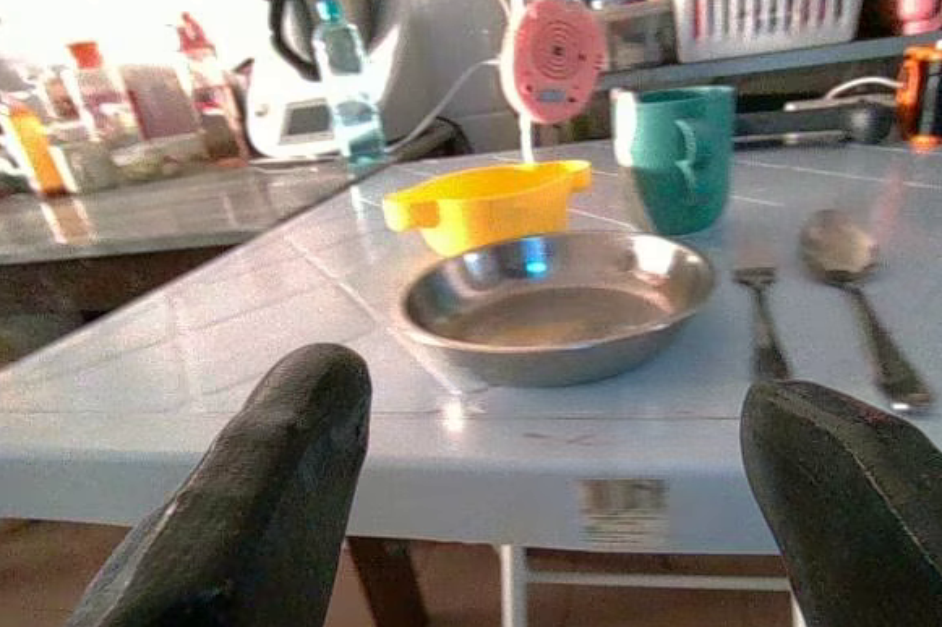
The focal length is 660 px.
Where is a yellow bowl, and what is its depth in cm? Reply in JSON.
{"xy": [466, 209], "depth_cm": 41.6}
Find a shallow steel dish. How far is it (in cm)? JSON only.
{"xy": [558, 308], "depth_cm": 37.8}
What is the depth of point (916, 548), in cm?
6.3
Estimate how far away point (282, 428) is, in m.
0.074
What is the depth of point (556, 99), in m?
0.877
